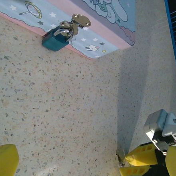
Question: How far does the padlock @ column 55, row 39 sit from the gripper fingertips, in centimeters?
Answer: About 14.0 cm

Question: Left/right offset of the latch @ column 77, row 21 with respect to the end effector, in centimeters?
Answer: 1.6 cm to the left

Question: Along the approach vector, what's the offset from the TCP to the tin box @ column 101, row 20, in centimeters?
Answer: About 11.8 cm

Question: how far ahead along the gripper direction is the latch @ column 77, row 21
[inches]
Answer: About 4.4 in

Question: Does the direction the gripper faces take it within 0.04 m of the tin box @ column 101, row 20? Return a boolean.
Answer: False

